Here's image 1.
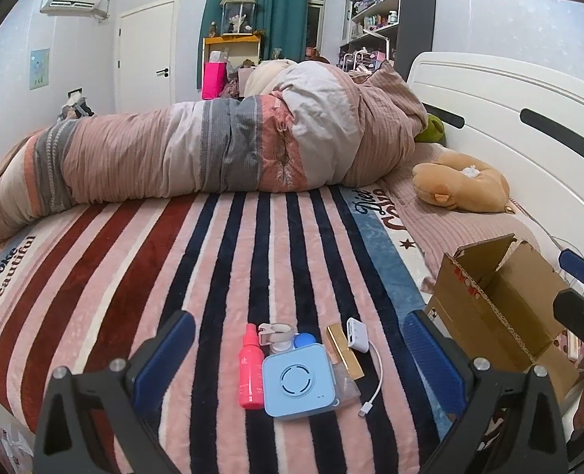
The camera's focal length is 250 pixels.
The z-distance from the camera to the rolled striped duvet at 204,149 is 0.540 m.
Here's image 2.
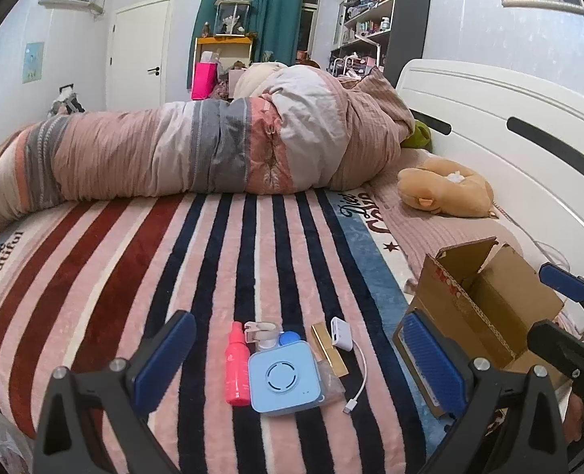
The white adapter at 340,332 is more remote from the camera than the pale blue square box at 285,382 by 0.084 m.
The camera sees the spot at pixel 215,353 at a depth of 0.293 m.
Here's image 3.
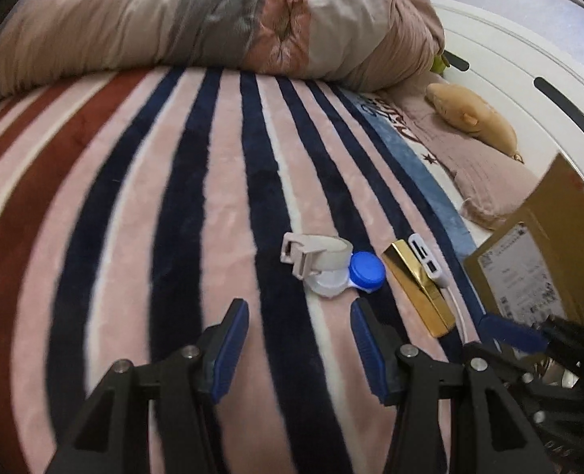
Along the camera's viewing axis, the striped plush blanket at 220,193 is 0.188 m out.
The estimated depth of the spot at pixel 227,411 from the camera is 0.100 m.
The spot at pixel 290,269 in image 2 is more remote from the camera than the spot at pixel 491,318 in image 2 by 0.178 m.
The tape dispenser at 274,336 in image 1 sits 0.300 m from the camera.
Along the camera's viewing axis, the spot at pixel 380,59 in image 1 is 1.533 m out.
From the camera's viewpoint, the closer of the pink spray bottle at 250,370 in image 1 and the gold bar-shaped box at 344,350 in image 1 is the pink spray bottle.
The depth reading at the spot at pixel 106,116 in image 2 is 0.481 m.
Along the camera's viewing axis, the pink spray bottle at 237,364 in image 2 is 0.263 m out.
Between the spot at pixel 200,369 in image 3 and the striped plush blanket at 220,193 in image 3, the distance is 0.144 m.
